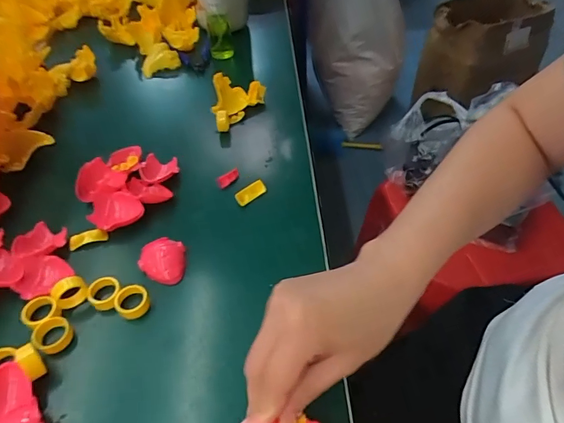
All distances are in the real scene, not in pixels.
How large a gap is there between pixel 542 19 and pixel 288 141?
1.25 metres

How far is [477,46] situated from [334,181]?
2.105ft

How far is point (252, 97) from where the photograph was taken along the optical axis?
21.06 inches

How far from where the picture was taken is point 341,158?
1.52 m

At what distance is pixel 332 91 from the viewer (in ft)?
5.61

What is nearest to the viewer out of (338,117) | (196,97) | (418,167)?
(196,97)

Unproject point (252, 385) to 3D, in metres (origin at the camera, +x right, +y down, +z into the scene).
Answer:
(-0.017, 0.103, 0.240)

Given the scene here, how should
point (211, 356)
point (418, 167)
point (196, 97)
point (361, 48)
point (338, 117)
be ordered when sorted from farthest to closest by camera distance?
point (338, 117) > point (361, 48) > point (418, 167) > point (196, 97) > point (211, 356)

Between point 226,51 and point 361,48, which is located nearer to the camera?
point 226,51

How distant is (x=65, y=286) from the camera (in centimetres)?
32.3

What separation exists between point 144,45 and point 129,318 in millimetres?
463

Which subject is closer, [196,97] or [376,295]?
[376,295]

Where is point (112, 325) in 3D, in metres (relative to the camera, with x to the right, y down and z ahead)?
(-0.137, 0.092, 0.329)

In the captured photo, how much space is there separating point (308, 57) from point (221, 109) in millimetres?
1184

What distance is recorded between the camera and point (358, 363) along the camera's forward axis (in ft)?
0.80

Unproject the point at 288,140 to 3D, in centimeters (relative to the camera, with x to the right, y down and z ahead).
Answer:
(0.9, -9.1, 52.4)

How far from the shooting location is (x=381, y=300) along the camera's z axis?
252mm

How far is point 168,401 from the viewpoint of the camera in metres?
0.29

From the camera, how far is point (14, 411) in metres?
0.27

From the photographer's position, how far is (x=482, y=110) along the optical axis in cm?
68.9

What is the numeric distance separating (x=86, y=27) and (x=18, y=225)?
40.6 centimetres

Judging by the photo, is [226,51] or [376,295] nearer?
[376,295]

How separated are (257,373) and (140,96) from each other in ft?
1.58
